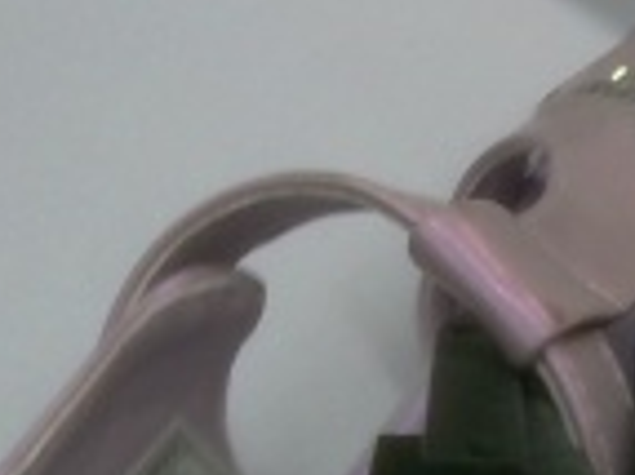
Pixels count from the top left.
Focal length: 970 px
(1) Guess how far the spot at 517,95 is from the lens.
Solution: around 19.8 centimeters
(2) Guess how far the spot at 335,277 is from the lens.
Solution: around 17.5 centimeters
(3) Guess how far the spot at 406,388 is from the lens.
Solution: around 16.3 centimeters
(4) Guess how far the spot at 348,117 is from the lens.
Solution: around 19.7 centimeters
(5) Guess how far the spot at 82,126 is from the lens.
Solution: around 19.8 centimeters
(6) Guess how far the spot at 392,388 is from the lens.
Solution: around 16.4 centimeters
